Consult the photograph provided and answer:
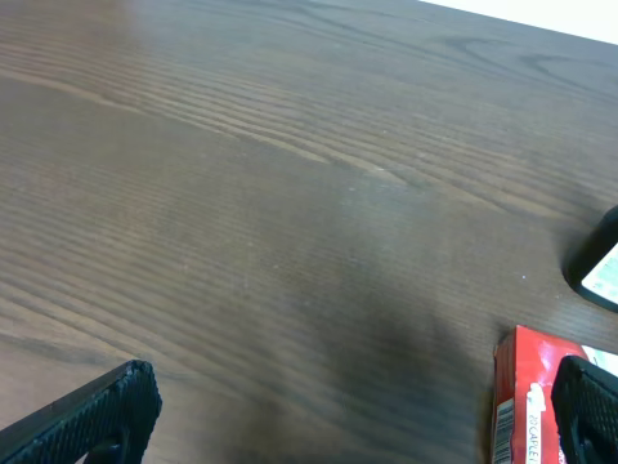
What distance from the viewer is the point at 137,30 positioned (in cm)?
44.0

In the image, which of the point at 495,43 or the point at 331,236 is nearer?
the point at 331,236

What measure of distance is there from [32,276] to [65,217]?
45mm

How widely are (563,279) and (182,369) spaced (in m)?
0.24

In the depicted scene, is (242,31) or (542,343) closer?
(542,343)

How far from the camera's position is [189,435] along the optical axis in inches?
7.85

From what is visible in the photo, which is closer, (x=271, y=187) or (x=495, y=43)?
(x=271, y=187)

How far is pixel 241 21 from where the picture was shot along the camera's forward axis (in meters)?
0.47

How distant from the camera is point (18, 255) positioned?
26.1 cm

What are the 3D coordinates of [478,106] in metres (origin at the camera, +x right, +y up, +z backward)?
(0.159, 0.118, -0.379)

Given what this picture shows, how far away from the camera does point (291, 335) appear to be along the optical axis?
0.23 metres

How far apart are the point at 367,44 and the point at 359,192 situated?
22.6 centimetres

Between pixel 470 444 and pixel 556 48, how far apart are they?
469mm

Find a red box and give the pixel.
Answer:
(529, 400)

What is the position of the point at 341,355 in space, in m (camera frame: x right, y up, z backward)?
(0.018, -0.066, -0.224)

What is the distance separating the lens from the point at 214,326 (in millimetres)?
234

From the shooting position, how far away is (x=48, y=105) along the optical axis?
13.99 inches

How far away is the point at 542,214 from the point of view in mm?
294
